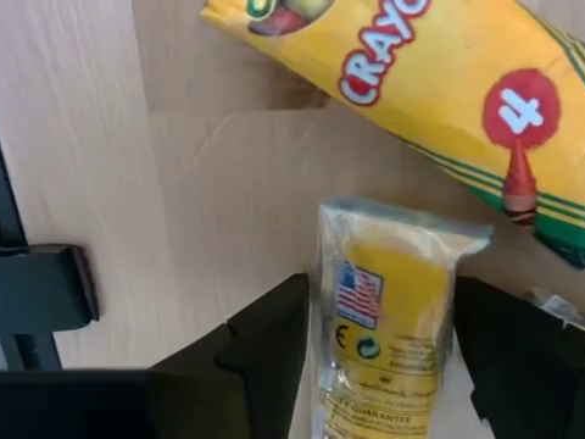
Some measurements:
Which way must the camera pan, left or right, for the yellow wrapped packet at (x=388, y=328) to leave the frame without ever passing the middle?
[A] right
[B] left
[B]

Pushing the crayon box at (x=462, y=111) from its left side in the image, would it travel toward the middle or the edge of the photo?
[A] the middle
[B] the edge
[B]

